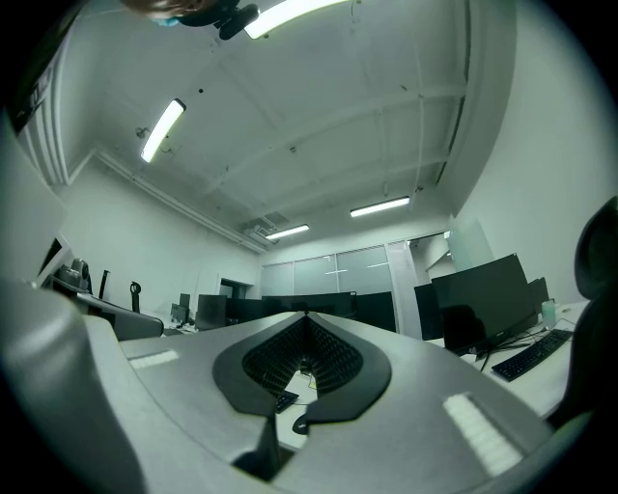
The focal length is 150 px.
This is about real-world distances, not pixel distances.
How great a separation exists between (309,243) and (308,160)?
2090mm

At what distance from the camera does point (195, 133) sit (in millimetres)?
1623

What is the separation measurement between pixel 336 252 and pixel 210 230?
10.542 ft

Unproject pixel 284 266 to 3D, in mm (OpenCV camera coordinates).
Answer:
(-704, 654, 4023)

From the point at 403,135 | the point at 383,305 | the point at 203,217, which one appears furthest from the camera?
the point at 203,217

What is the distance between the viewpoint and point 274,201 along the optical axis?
347.4 cm

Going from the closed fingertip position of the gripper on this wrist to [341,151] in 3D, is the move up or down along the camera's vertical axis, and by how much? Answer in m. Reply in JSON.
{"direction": "up", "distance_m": 1.678}

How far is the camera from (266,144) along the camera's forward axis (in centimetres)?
200.3

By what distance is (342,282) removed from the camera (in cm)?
313.5

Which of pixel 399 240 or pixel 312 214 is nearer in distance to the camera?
pixel 399 240

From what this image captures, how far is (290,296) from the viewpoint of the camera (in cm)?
81.0

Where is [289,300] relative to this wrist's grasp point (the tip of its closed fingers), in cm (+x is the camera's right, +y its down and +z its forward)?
(-11.0, 27.6, 69.7)

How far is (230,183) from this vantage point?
109.55 inches

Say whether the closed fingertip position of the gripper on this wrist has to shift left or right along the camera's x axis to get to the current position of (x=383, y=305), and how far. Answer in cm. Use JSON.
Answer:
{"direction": "right", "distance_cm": 51.1}

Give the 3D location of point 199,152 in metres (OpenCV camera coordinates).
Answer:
(-1.933, -1.594, 1.956)

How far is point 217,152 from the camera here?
80.69 inches

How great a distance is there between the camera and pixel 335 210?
3.862 meters

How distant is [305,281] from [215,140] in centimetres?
343.8

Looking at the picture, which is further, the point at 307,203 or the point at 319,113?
the point at 307,203

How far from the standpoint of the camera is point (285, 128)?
1.863 metres

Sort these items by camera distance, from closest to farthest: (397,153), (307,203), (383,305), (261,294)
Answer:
(383,305), (397,153), (307,203), (261,294)

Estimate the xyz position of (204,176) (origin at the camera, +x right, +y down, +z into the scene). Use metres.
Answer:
(-2.085, -1.339, 2.374)

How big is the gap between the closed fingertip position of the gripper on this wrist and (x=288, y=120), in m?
2.493

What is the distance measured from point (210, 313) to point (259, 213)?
2918 mm

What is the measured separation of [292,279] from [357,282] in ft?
5.513

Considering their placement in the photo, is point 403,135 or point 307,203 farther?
point 307,203

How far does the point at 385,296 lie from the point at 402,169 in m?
2.637
